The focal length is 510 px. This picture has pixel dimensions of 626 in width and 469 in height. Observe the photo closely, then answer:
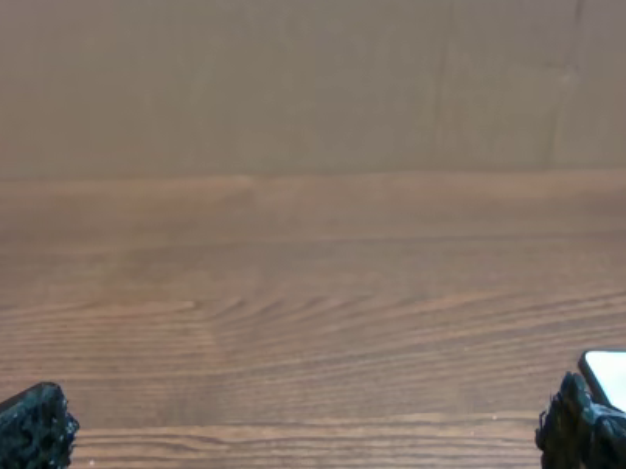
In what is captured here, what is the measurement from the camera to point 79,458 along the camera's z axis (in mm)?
280

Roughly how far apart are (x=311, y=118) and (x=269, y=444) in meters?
0.405

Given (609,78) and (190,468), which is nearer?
(190,468)

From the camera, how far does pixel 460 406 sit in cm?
30.8

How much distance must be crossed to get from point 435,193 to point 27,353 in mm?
421

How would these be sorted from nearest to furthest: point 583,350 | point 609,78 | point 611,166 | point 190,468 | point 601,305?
point 190,468
point 583,350
point 601,305
point 609,78
point 611,166

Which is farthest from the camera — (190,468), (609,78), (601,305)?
(609,78)

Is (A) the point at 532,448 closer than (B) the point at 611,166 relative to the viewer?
Yes

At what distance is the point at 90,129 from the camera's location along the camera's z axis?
1.958ft

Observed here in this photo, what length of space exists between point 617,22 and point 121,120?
57.4cm

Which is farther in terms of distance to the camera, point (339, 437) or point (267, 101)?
point (267, 101)

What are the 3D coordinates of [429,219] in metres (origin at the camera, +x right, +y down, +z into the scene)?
(0.119, -0.015, 0.513)

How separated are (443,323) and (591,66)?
15.67 inches

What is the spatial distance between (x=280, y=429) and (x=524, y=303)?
8.58 inches

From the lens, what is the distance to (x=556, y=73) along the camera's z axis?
0.579m

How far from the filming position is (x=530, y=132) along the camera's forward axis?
0.613m

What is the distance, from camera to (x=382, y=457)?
27.8cm

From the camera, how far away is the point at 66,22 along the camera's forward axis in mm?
541

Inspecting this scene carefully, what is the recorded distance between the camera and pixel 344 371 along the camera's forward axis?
0.334m

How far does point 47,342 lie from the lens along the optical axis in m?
0.363

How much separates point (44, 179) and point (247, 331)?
401 millimetres

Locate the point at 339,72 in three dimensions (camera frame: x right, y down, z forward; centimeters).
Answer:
(3.0, -18.5, 57.3)

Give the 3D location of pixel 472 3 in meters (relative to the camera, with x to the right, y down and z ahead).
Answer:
(0.173, -0.250, 0.542)
